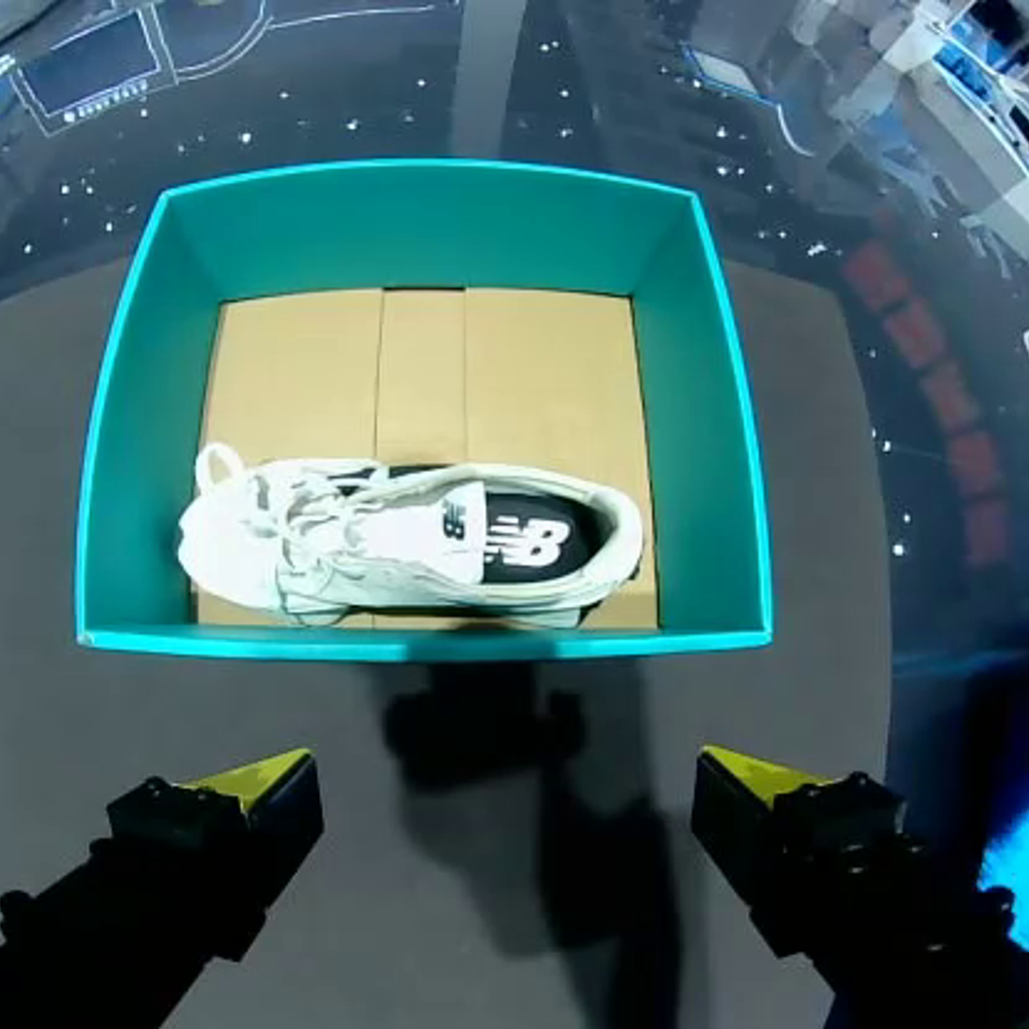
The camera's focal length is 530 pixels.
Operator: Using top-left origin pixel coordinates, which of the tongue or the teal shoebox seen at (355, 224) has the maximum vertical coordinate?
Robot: the tongue
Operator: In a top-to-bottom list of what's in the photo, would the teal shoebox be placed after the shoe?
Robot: no
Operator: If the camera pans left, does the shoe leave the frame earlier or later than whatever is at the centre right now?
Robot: later
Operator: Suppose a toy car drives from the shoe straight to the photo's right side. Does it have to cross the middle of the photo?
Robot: yes
